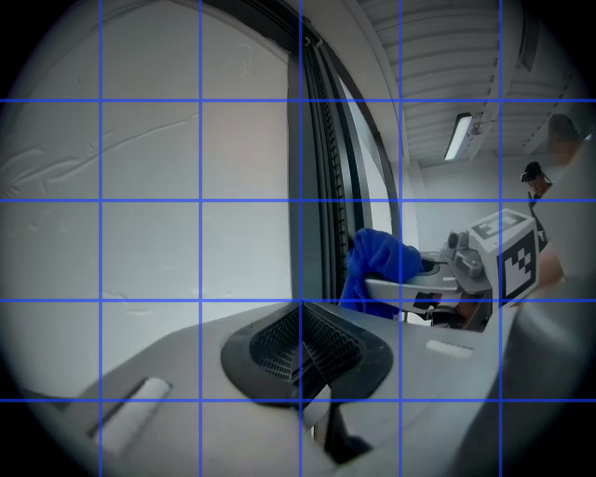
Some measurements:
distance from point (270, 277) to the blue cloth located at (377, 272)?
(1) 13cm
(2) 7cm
(1)
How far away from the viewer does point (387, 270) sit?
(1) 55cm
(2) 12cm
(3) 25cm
(2)
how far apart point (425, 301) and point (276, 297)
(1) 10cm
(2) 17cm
(2)
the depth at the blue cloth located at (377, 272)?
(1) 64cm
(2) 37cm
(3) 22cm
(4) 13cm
(4)
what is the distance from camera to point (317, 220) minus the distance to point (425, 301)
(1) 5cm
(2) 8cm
(2)
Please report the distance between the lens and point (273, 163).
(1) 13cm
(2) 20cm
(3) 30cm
(2)
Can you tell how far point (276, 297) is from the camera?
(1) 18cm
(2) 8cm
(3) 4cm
(1)
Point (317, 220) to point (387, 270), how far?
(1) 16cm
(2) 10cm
(2)
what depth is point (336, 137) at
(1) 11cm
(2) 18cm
(2)
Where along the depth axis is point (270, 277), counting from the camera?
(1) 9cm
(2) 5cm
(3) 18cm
(3)
